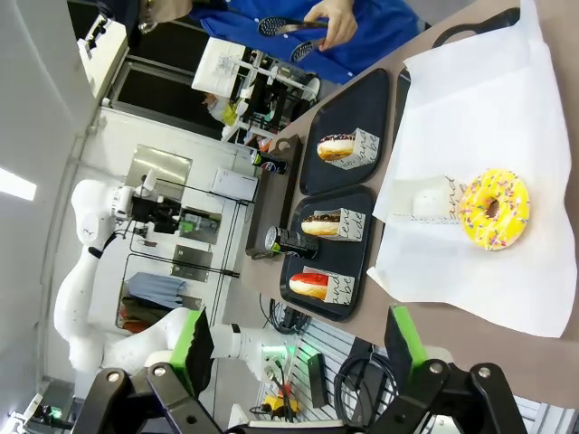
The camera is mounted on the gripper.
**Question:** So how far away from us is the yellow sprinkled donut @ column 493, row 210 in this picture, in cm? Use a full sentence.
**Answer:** From the viewpoint of this photo, the yellow sprinkled donut @ column 493, row 210 is 32.6 cm away.

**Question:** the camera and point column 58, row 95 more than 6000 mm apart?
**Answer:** no

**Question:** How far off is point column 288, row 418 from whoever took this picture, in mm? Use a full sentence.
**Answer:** The camera is separated from point column 288, row 418 by 873 mm.

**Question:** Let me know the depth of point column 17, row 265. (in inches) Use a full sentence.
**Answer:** From where the picture was taken, point column 17, row 265 is about 98.7 in away.

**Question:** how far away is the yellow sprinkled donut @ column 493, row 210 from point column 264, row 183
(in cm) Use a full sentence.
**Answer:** The Euclidean distance from point column 264, row 183 to the yellow sprinkled donut @ column 493, row 210 measures 94.1 cm.

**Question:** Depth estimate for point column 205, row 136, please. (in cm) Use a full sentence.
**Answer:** The depth of point column 205, row 136 is 438.7 cm.

